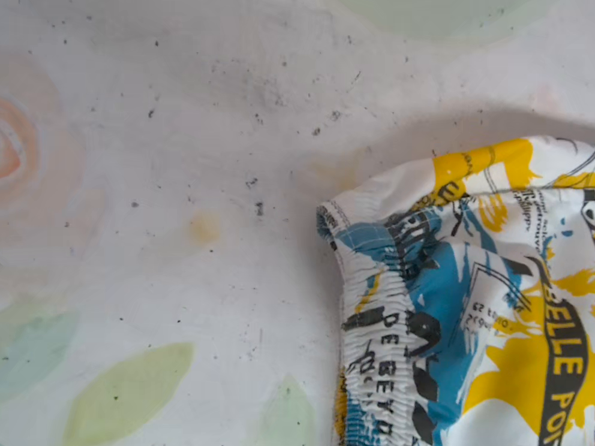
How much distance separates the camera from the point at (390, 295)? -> around 13.9 cm
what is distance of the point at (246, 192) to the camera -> around 18.3 cm
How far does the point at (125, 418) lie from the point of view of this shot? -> around 17.4 cm
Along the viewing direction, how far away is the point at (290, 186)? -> around 18.5 cm
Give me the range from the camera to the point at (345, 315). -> around 14.1 cm
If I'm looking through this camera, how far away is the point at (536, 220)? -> around 16.7 cm
